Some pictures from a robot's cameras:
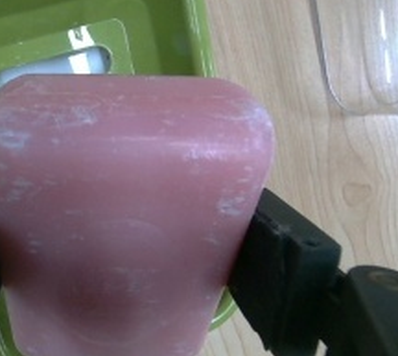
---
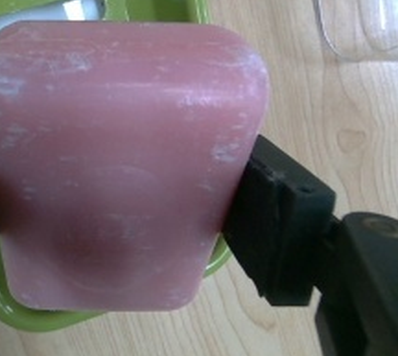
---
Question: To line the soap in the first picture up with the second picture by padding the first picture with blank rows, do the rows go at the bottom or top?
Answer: bottom

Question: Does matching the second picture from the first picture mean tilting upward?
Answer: no

